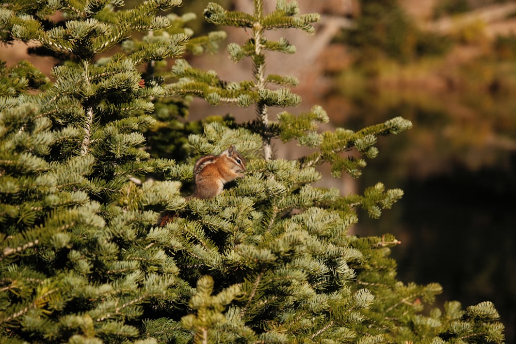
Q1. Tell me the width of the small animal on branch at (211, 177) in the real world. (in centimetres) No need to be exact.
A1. 6 cm.

